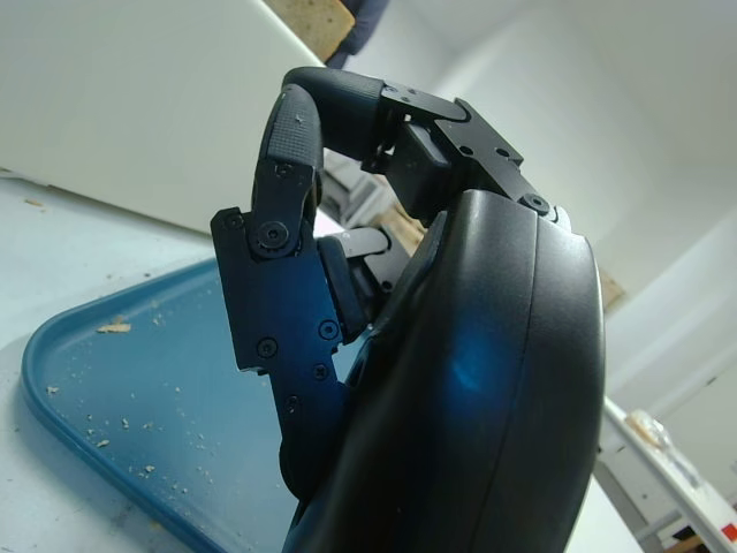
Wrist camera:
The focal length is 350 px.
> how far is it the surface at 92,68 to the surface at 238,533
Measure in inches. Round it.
~9 inches
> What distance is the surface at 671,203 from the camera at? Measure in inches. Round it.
~128 inches
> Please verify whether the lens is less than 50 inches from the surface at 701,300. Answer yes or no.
no
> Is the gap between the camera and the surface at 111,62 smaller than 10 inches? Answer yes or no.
yes
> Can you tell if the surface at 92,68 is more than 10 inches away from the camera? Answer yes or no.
no
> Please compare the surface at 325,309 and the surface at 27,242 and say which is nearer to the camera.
the surface at 325,309
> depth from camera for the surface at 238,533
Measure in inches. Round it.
~5 inches
